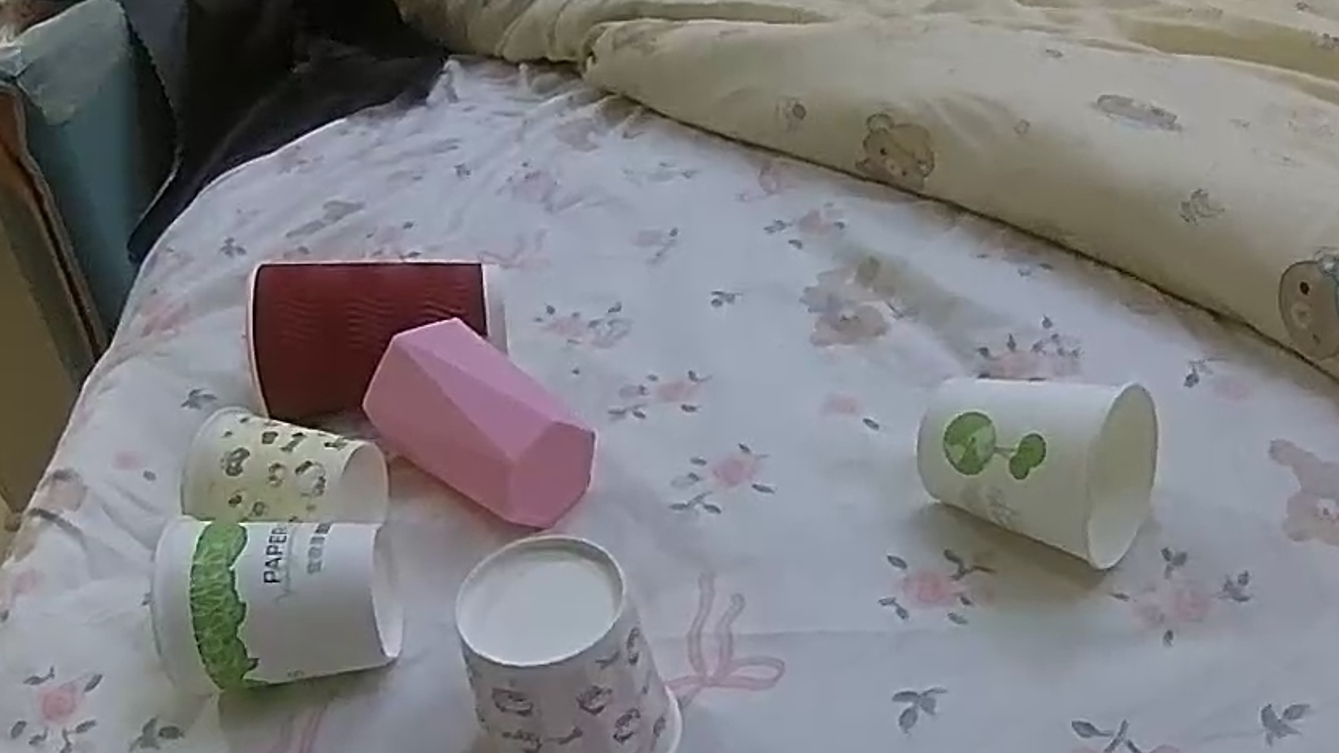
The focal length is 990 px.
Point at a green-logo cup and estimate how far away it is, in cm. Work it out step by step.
Location: (1038, 472)
Edge pixels: (1032, 541), (1040, 380)
Size in pixels = sqrt((1040 - 1032)^2 + (541 - 380)^2) = 161 px
True size ≈ 6.0 cm
Distance = focal length * true size / size in pixels = 990 * 6.0 / 161 = 36.9 cm
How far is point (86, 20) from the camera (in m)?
0.59
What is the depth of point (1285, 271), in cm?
39.4
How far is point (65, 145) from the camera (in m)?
0.55
